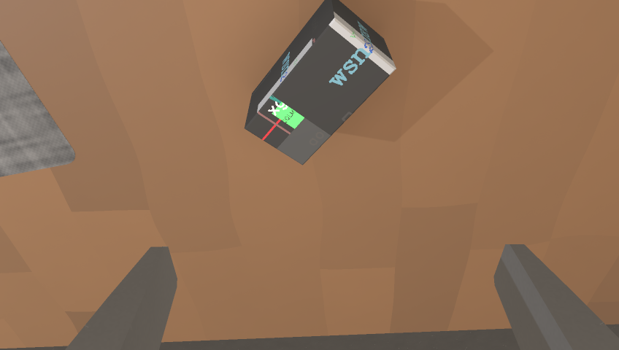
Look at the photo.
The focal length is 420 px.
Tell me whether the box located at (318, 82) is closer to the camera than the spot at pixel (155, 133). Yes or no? yes
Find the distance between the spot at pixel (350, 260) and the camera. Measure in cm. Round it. 33cm.
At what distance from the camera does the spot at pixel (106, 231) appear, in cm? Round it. Roughly 31cm.
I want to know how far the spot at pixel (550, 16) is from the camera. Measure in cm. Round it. Looks like 22cm.
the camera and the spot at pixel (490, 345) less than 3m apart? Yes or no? yes
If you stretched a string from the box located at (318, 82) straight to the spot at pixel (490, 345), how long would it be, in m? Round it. The distance is about 1.94m.
